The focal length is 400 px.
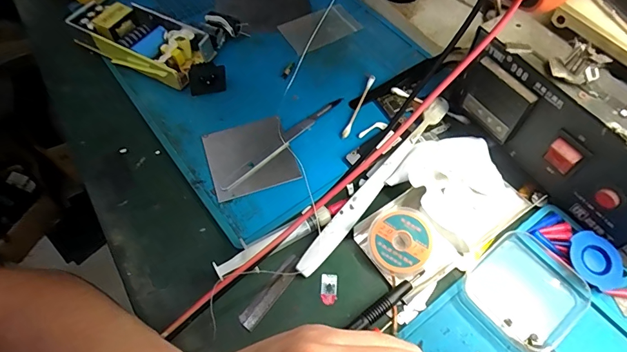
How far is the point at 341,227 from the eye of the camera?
0.928 feet

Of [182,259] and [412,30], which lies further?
[412,30]

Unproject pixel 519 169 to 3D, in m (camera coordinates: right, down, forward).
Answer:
(0.162, -0.005, 0.312)

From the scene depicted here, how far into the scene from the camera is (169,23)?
1.205 ft

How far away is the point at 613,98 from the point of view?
0.783 feet

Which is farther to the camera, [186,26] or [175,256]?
[186,26]

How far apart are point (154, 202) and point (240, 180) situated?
6.7 cm

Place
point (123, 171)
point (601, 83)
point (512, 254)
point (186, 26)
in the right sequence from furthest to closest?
1. point (186, 26)
2. point (123, 171)
3. point (512, 254)
4. point (601, 83)

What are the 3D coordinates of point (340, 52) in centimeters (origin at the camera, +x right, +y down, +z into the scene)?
(2.5, -11.7, 37.5)

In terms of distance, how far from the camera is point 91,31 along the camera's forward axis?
367 mm

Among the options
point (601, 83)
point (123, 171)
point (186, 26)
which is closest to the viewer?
point (601, 83)

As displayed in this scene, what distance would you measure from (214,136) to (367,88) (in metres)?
0.139

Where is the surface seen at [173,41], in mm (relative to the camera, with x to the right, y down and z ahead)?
(-125, -120, 354)

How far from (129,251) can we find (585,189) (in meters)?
0.315

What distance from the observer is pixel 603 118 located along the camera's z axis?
0.231 metres

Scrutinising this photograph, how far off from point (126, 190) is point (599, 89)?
332 mm

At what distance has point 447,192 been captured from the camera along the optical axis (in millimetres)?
288

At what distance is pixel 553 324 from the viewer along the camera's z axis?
0.250m

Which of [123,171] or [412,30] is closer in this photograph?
[123,171]

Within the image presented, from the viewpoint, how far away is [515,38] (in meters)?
0.267

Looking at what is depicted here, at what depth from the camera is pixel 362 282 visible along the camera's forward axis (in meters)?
0.274

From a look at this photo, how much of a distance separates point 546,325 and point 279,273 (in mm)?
174

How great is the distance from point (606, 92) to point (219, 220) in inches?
10.46
